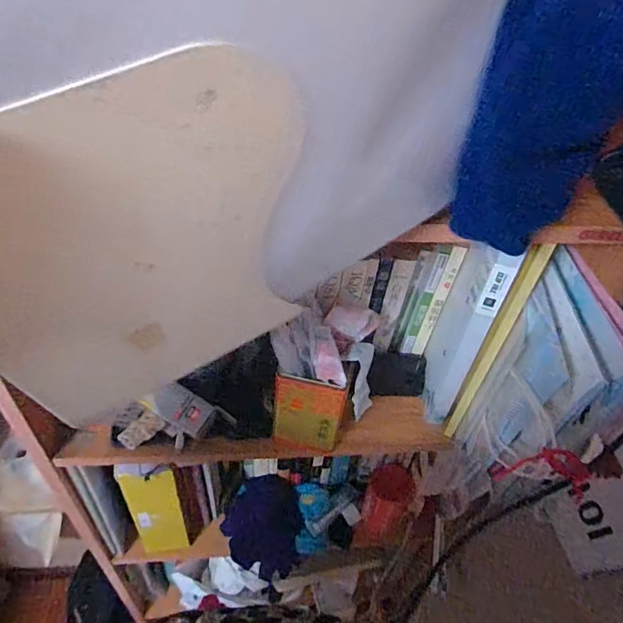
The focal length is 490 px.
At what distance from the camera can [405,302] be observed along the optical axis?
63.5 cm

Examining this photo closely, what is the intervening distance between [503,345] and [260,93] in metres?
0.42

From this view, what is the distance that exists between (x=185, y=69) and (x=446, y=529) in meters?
0.86

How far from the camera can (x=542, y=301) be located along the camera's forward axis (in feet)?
1.51

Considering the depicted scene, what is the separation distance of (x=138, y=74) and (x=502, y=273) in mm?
404

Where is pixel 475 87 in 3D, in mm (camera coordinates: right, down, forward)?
(91, -125, 275)

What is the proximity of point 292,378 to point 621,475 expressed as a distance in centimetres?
32.9

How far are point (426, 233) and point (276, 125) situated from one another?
224 millimetres

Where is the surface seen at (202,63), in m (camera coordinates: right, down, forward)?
(-0.034, -0.077, 0.152)

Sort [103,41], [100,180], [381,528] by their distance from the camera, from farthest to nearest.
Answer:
[381,528] > [100,180] > [103,41]

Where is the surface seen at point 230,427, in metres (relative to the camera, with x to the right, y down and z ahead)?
(-0.097, 0.140, 0.594)

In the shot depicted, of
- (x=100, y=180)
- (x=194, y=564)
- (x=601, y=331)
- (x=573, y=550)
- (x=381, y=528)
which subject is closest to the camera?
(x=100, y=180)

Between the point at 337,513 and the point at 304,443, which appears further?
the point at 337,513

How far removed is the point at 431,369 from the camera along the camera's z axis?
25.05 inches

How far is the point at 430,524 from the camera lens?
0.89m

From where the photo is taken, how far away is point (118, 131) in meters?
0.15

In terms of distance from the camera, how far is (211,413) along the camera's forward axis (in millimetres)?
579

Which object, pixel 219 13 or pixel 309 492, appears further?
pixel 309 492

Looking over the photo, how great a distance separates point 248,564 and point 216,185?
83.2 cm

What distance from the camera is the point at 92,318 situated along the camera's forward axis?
0.22m

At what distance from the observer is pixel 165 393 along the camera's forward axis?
1.835ft

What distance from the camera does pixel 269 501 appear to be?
0.88 meters

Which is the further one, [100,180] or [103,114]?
[100,180]
